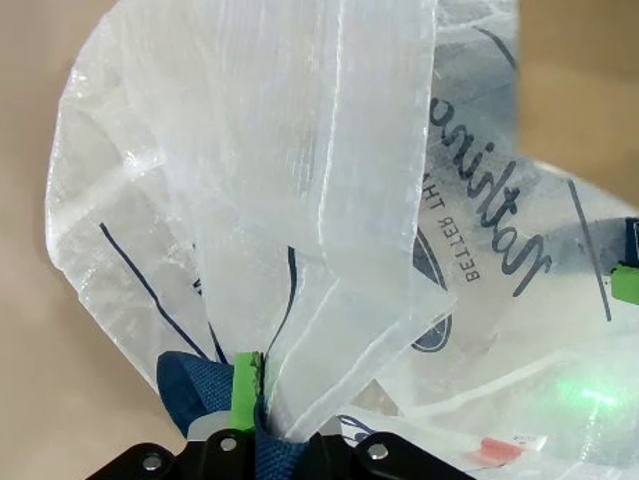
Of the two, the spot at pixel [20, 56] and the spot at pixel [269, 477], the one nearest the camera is the spot at pixel [269, 477].
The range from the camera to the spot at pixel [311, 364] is 11.9 cm.
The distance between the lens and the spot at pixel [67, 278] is 27.0 cm.
